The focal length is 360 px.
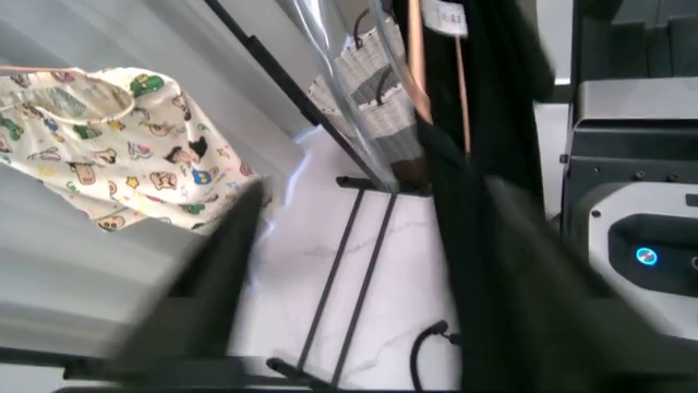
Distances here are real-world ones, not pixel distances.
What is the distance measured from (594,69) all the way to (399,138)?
659 mm

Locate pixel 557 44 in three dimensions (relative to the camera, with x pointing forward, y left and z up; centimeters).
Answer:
(104.0, -62.2, 45.5)

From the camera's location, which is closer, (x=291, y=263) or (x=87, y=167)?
(x=87, y=167)

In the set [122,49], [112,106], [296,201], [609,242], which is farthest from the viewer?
[296,201]

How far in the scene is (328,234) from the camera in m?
1.367

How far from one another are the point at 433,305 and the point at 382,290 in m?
0.174

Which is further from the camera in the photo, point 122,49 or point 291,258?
point 291,258

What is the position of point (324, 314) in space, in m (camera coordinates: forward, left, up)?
(1.213, 0.077, -0.397)

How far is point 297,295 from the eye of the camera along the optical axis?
4.268 ft

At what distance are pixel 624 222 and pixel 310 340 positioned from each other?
1.048 m

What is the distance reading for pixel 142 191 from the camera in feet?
2.217

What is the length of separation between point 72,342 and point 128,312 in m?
0.152

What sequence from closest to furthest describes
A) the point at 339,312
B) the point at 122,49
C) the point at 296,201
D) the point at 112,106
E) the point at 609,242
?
1. the point at 609,242
2. the point at 112,106
3. the point at 122,49
4. the point at 339,312
5. the point at 296,201

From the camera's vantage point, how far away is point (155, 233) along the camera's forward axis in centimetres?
110.4

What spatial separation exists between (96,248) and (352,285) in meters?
0.778

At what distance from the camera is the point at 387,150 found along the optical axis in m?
1.102

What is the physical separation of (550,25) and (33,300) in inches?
63.50

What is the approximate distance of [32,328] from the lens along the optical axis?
3.023ft

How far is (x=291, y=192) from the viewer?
1548mm

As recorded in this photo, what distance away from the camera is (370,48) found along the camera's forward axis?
44.59 inches

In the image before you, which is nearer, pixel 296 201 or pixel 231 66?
pixel 231 66

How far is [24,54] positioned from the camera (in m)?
0.820

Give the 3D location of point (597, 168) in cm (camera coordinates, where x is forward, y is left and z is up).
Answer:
(37.2, -26.4, 3.1)
